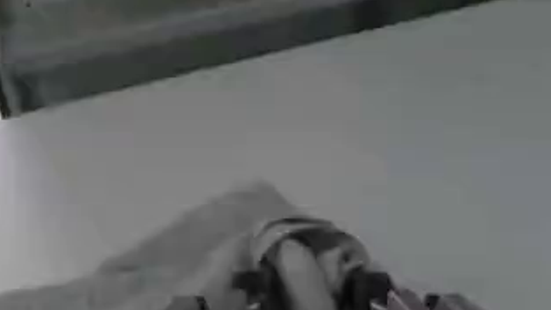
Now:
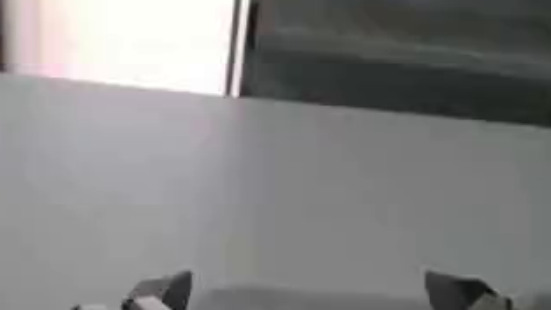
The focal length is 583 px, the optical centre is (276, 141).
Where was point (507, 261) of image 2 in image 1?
[176, 209]
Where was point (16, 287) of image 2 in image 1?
out of view
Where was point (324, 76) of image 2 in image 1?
[122, 77]
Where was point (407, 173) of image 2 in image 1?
[94, 154]
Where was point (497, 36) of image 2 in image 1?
out of view
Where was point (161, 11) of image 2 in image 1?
out of view
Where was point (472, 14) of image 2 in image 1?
out of view
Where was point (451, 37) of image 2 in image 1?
out of view
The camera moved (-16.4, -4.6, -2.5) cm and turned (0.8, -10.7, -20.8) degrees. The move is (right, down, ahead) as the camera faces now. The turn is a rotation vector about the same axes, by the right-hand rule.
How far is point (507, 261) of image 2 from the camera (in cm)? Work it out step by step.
Same point in image 1: (176, 209)
Lens distortion: small
With the camera's turn undone = (176, 209) rotated by (-0.8, 10.7, 20.8) degrees = (265, 196)
Parallax in x = 265 - 507 = -242 px
Pixels from centre = 265 - 276 = -11 px
Depth = (focal length * move right - pixels from centre * move ahead) / parallax = (583 * (-16.4) - (-11) * (-2.5)) / (-242) = (-9561.2 - 27.5) / (-242) = -9588.7 / (-242) = 39.6 cm
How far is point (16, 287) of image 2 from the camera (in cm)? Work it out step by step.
Same point in image 1: out of view, so can't triangulate
Depth by eye ≈ 30.4 cm
